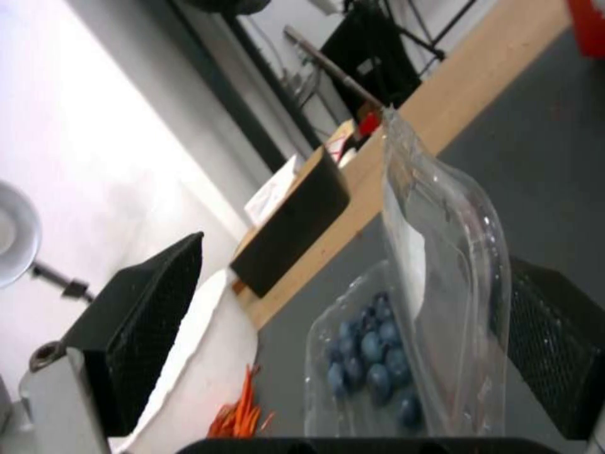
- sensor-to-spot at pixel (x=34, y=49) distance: 59.9 centimetres
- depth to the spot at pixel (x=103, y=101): 63.0 centimetres
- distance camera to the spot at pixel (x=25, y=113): 64.9 centimetres
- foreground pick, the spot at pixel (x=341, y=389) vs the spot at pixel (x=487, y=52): the spot at pixel (x=341, y=389)
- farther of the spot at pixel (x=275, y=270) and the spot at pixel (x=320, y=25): the spot at pixel (x=320, y=25)
